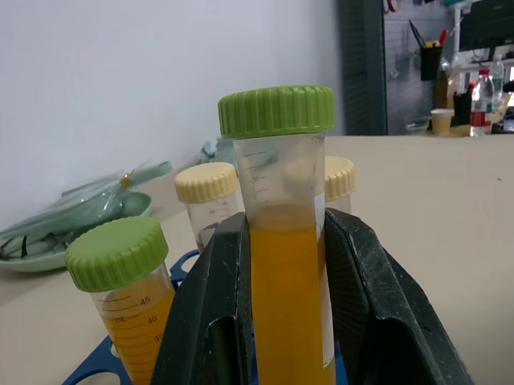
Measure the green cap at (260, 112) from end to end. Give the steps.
Real size ≈ 3.0 cm
Endpoints: (219, 116), (334, 106)
Apparent size = √((334 − 219)² + (116 − 106)²) = 115 px
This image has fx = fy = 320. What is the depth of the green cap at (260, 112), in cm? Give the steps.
Depth = focal length × real size / apparent size = 320 × 3.0 / 115 = 8.3 cm
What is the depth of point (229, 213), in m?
0.177
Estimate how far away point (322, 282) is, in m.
0.093
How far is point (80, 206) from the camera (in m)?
0.374
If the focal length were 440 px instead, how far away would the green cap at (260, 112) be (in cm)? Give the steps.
Depth = focal length × real size / apparent size = 440 × 3.0 / 115 = 11.5 cm
